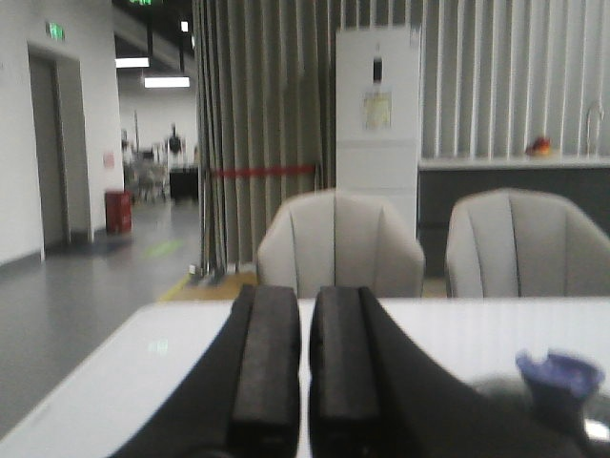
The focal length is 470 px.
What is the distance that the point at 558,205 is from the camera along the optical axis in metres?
1.358

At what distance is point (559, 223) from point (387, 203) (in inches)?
18.94

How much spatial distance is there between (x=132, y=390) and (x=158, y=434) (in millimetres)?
549

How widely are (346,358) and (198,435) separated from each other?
0.111ft

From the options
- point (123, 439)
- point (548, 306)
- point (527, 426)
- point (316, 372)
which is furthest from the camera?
point (548, 306)

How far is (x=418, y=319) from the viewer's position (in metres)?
0.822

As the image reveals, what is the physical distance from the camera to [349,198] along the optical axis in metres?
1.436

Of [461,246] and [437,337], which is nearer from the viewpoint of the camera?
[437,337]

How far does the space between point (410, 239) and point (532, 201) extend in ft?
1.281

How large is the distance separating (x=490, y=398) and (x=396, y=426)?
0.403 metres

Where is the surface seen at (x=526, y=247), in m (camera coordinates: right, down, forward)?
(0.635, 0.114, 1.355)

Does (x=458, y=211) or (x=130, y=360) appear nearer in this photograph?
(x=130, y=360)

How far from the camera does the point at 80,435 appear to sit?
0.481m

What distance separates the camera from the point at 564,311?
852 millimetres

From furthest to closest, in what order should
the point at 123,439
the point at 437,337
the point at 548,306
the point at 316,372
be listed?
the point at 548,306 > the point at 437,337 > the point at 123,439 > the point at 316,372

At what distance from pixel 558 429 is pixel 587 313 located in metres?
0.596

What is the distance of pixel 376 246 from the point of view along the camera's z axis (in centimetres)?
136.6

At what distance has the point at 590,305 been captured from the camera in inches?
34.55

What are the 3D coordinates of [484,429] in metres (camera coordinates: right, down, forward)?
(0.025, 0.031, 0.067)

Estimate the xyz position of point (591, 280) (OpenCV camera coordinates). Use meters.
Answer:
(0.766, 0.193, 1.265)

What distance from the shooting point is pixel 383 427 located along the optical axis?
0.250 ft

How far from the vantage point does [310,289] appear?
137.4cm
